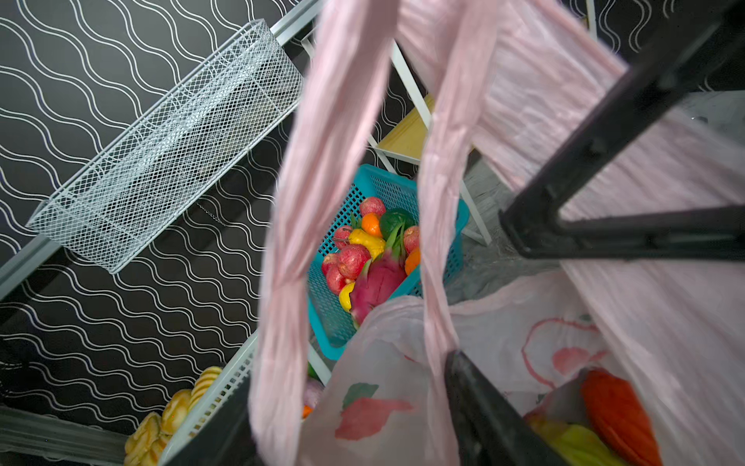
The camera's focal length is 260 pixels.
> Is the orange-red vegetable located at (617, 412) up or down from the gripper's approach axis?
down
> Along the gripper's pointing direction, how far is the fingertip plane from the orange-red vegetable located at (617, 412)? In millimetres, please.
48
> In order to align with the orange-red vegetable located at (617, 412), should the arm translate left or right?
right
